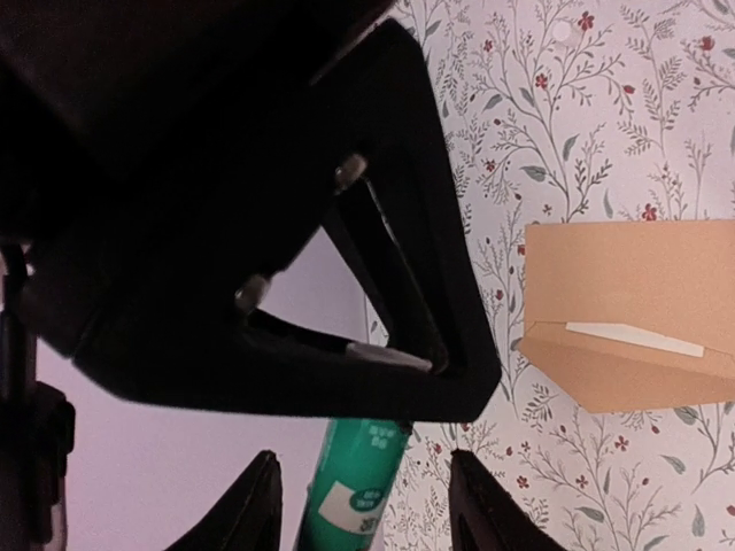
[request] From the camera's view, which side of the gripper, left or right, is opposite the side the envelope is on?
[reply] left
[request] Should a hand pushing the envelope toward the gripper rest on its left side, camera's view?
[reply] no
